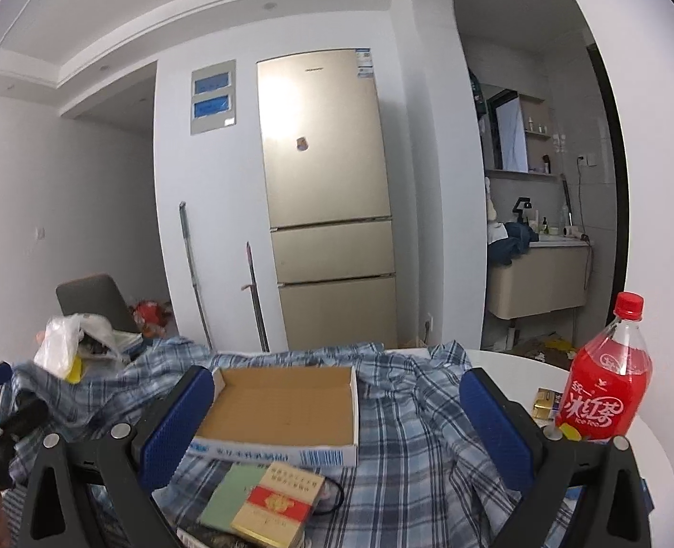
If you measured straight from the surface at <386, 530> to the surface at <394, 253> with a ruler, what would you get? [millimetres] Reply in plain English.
1126 mm

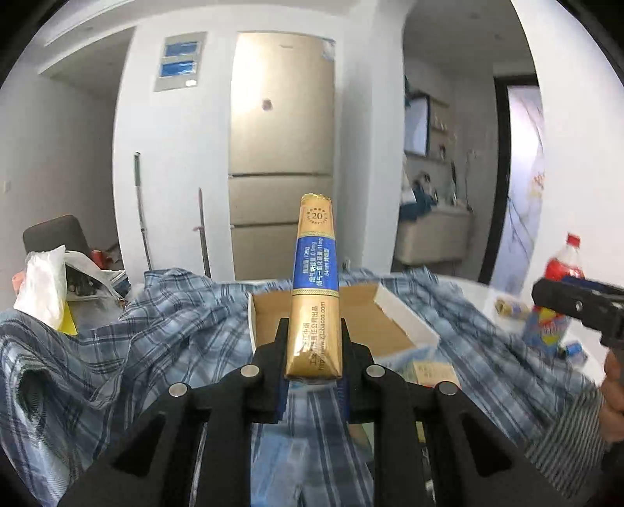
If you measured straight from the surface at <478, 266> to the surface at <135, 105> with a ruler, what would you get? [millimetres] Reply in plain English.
3096 mm

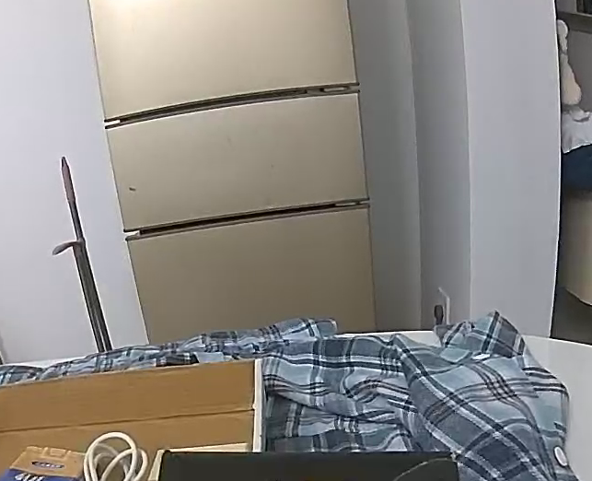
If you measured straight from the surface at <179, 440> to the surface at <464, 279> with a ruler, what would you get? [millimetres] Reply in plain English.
1157 mm

